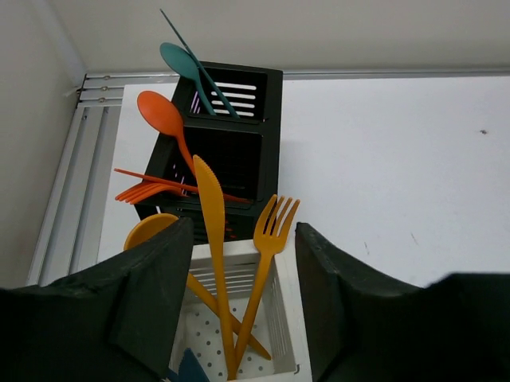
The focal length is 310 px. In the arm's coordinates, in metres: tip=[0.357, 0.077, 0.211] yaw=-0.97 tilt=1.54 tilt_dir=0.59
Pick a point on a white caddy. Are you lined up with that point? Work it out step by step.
White caddy: at (287, 322)
Where the gripper would land, going straight down: (237, 333)
Error right in the picture ≈ 0.030 m
Error up in the picture ≈ -0.024 m, after correcting for the viewing angle (in raw pixels, the point is above the landing spot)
Picture right, in the arm's axes = (cos(yaw), sin(yaw)) = (cos(-0.97), sin(-0.97)) = (0.565, -0.825)
Picture up, in the arm's axes = (-sin(yaw), cos(yaw)) = (0.825, 0.565)
Move = error right · picture right + error up · picture up = 0.030 · (0.565, -0.825) + (-0.024) · (0.825, 0.565) = (-0.003, -0.038) m
New position = tip + move = (0.357, 0.077) + (-0.003, -0.038) = (0.354, 0.039) m
Length of the move = √((-0.003)² + (-0.038)²) = 0.038 m
Lined up (within 0.02 m)? 0.038 ≥ 0.02, so no
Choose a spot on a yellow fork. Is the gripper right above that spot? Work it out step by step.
Yellow fork: at (262, 274)
Where the gripper would land, going straight down: (237, 333)
Error right in the picture ≈ 0.015 m
Error up in the picture ≈ 0.008 m
Picture right, in the arm's axes = (cos(yaw), sin(yaw)) = (cos(-0.97), sin(-0.97)) = (0.565, -0.825)
Picture up, in the arm's axes = (-sin(yaw), cos(yaw)) = (0.825, 0.565)
Move = error right · picture right + error up · picture up = 0.015 · (0.565, -0.825) + 0.008 · (0.825, 0.565) = (0.015, -0.008) m
New position = tip + move = (0.357, 0.077) + (0.015, -0.008) = (0.372, 0.069) m
Length of the move = √(0.015² + (-0.008)²) = 0.017 m
Lined up (within 0.02 m)? 0.017 < 0.02, so yes
